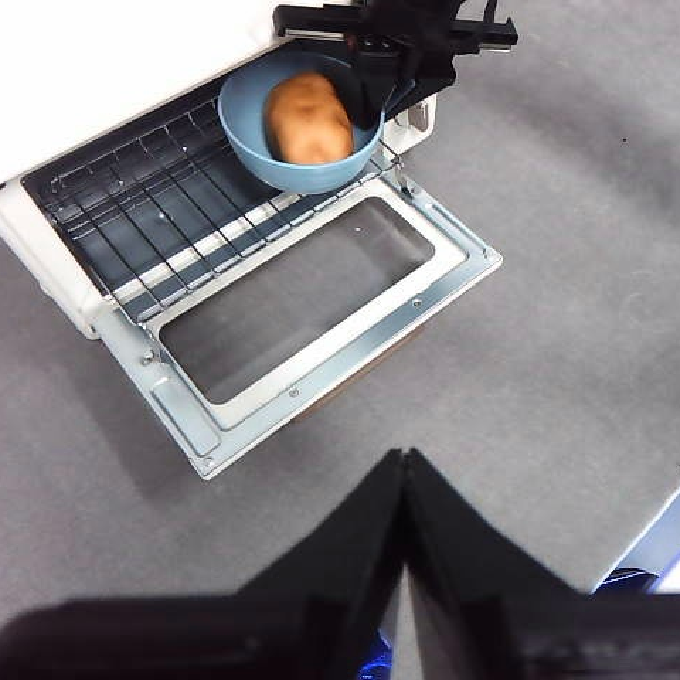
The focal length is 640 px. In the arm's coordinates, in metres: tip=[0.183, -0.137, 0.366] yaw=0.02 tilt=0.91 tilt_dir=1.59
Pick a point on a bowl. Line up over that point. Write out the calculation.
Bowl: at (258, 135)
Where the gripper would land: (405, 668)
Gap right in the picture ~ -0.110 m
Gap up in the picture ~ 0.355 m
Picture right, in the arm's axes = (cos(yaw), sin(yaw)) = (cos(0.02), sin(0.02)) = (1.000, 0.020)
Picture up, in the arm's axes = (-sin(yaw), cos(yaw)) = (-0.020, 1.000)
Move = gap right * picture right + gap up * picture up = -0.110 * (1.000, 0.020) + 0.355 * (-0.020, 1.000) = (-0.117, 0.353) m
Target = tip + move = (0.183, -0.137) + (-0.117, 0.353) = (0.066, 0.216) m
Distance to move = sqrt((-0.117)**2 + 0.353**2) = 0.372 m
Lined up before the move (within 0.02 m)? 0.372 >= 0.02, so no
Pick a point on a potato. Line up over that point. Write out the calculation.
Potato: at (312, 118)
Where the gripper would land: (405, 668)
Gap right in the picture ~ -0.064 m
Gap up in the picture ~ 0.343 m
Picture right, in the arm's axes = (cos(yaw), sin(yaw)) = (cos(0.02), sin(0.02)) = (1.000, 0.020)
Picture up, in the arm's axes = (-sin(yaw), cos(yaw)) = (-0.020, 1.000)
Move = gap right * picture right + gap up * picture up = -0.064 * (1.000, 0.020) + 0.343 * (-0.020, 1.000) = (-0.071, 0.342) m
Target = tip + move = (0.183, -0.137) + (-0.071, 0.342) = (0.112, 0.205) m
Distance to move = sqrt((-0.071)**2 + 0.342**2) = 0.349 m
Lined up before the move (within 0.02 m)? 0.349 >= 0.02, so no
